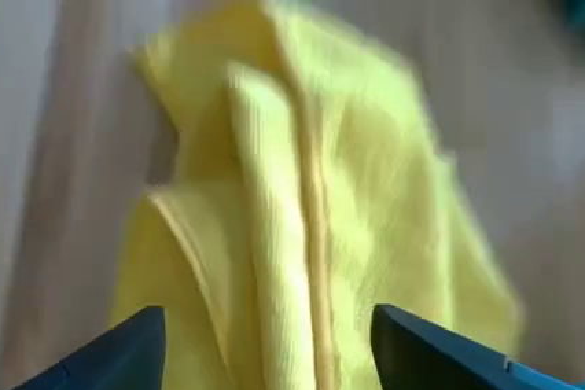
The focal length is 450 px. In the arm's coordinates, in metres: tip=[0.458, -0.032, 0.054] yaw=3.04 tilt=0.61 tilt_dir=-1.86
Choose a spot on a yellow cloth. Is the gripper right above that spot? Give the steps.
Yellow cloth: at (308, 224)
Spot straight below the gripper: (259, 329)
Error right in the image ~ 0.017 m
Error up in the image ~ 0.034 m
Image right, in the arm's axes = (cos(yaw), sin(yaw)) = (cos(3.04), sin(3.04)) = (-0.995, 0.101)
Image up, in the arm's axes = (-sin(yaw), cos(yaw)) = (-0.101, -0.995)
Move = error right * image right + error up * image up = 0.017 * (-0.995, 0.101) + 0.034 * (-0.101, -0.995) = (-0.020, -0.032) m
Goal = tip + move = (0.458, -0.032) + (-0.020, -0.032) = (0.438, -0.064) m
Distance to move = sqrt((-0.020)**2 + (-0.032)**2) = 0.038 m
Lined up (within 0.02 m)? 0.038 >= 0.02, so no
